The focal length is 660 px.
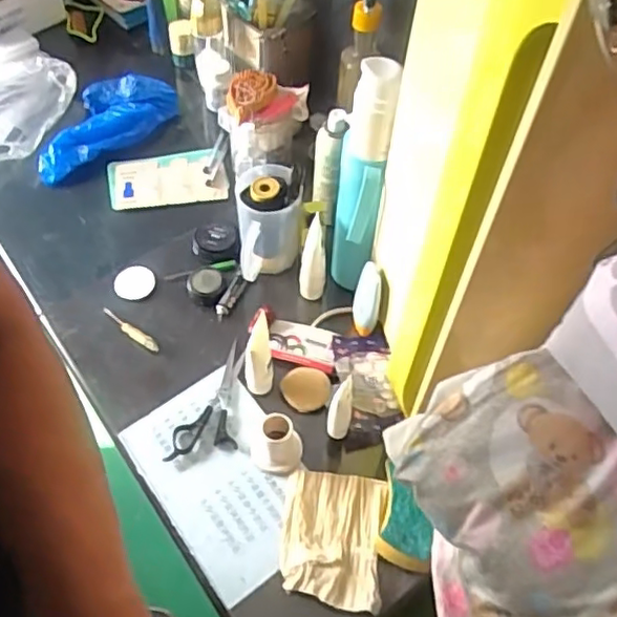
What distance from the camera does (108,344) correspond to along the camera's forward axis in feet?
2.570

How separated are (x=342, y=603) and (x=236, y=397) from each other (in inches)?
9.23

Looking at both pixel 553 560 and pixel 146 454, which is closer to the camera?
pixel 553 560

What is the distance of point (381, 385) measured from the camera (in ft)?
2.408

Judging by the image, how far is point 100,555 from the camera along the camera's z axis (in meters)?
0.384

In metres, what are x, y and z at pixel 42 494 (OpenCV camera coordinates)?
(-0.158, 0.110, 0.386)

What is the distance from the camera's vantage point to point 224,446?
0.706 m

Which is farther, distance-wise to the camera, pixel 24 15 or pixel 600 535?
pixel 24 15

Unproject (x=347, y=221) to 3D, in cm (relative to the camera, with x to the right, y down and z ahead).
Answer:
(4.3, -9.6, 72.6)

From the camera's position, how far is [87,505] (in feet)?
1.282

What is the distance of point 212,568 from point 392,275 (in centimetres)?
34.9

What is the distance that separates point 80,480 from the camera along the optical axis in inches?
15.50

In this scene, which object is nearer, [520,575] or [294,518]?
[520,575]

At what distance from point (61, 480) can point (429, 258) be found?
1.643ft

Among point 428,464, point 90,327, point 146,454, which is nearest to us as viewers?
point 428,464

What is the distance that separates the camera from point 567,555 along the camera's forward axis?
15.49 inches

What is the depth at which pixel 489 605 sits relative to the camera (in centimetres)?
42.7

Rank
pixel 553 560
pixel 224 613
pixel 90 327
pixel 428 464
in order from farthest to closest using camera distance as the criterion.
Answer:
pixel 90 327, pixel 224 613, pixel 428 464, pixel 553 560

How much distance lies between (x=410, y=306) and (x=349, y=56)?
323mm

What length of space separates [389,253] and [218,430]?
0.266m

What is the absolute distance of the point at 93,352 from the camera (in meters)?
0.784

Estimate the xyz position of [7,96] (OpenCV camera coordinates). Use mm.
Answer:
(-468, -331, 971)
